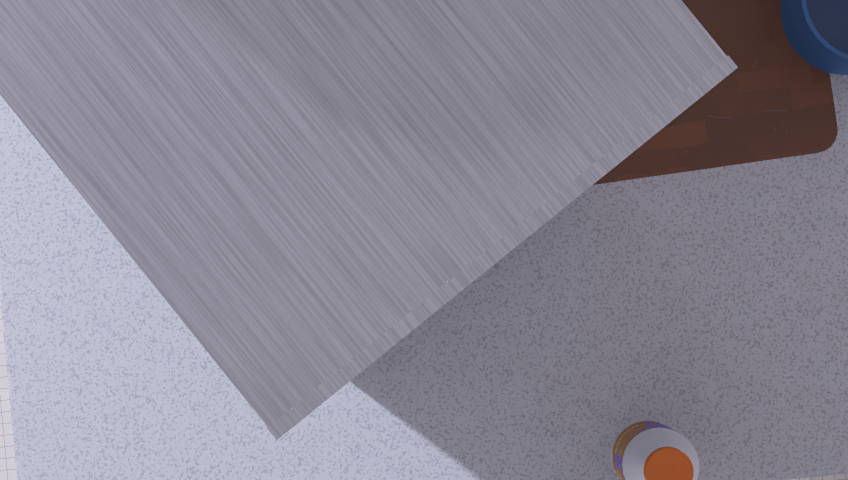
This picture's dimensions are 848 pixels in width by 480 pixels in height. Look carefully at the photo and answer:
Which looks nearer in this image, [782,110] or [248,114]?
[248,114]

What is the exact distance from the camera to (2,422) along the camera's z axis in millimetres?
2373

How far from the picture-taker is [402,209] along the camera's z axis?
0.824m

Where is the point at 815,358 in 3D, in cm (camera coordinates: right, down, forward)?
(27.0, 8.2, 147.8)

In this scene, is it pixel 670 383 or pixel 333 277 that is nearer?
pixel 333 277

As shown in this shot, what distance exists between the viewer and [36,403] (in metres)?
1.475

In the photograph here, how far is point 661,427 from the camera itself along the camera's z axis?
1393mm

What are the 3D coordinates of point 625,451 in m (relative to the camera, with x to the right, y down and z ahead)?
(0.131, 0.137, 1.388)

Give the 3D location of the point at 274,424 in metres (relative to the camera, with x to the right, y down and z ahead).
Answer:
(-0.057, 0.071, 0.821)

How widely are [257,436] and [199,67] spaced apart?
26.83 inches

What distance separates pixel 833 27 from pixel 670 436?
0.319m

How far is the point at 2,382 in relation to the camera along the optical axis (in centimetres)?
237.4

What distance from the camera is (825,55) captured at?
4.676ft

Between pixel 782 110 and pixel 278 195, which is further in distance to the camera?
pixel 782 110

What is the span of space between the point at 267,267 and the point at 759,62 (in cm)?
73.3

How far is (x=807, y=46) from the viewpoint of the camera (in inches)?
56.73

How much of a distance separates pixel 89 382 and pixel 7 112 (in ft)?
0.639

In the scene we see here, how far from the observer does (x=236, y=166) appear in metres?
0.824

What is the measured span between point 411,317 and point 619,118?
11.1 cm

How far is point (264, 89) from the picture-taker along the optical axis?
0.824m

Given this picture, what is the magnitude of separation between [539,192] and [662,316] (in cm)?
66.9
